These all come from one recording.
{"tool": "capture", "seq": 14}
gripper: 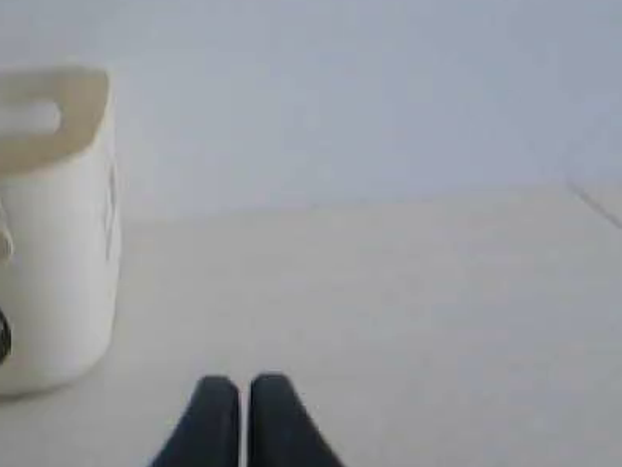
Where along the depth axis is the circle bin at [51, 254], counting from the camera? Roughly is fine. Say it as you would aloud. four hundred thirty-seven millimetres
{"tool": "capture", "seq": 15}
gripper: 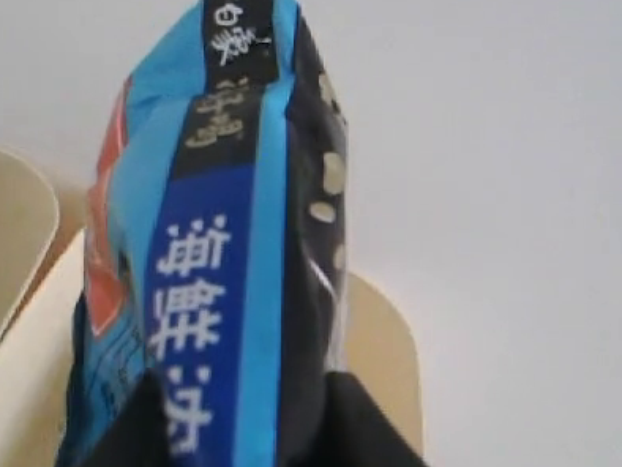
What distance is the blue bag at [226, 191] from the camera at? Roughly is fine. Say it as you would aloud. ninety-nine millimetres
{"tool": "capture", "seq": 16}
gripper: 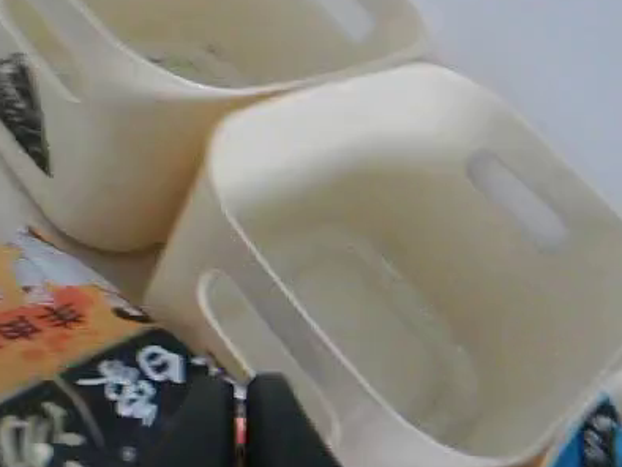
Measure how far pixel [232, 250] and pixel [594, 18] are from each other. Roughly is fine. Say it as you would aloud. two hundred seventy millimetres
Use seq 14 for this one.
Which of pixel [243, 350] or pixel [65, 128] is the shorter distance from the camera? pixel [243, 350]
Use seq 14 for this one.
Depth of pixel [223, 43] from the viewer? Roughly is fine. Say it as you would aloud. six hundred twenty-nine millimetres
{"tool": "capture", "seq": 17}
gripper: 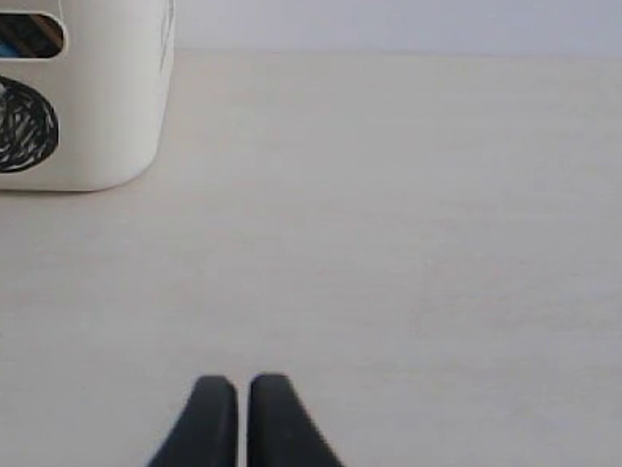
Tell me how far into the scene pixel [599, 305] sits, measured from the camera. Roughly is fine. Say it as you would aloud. four hundred twenty-eight millimetres
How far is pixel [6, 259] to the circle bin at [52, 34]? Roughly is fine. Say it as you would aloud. one hundred twenty-six millimetres
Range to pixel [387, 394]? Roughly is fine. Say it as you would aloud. three hundred sixty-four millimetres
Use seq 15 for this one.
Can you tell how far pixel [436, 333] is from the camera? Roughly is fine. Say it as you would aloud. four hundred forty millimetres
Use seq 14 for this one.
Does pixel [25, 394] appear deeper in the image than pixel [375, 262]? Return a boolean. false
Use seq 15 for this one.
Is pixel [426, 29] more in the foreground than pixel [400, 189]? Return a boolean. true
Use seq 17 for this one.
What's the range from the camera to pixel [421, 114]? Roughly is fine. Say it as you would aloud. five hundred ninety-four millimetres
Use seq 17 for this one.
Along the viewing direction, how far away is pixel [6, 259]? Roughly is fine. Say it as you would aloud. four hundred nineteen millimetres
